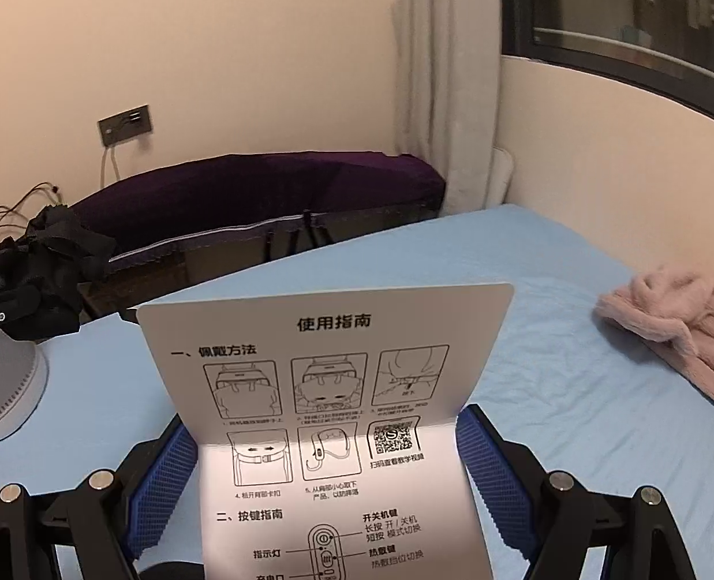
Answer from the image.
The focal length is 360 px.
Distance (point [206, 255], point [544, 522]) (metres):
1.260
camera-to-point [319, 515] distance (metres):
0.092
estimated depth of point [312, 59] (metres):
1.015
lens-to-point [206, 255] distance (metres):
1.170
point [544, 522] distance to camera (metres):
0.061
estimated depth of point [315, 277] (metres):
0.735
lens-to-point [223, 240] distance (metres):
0.890
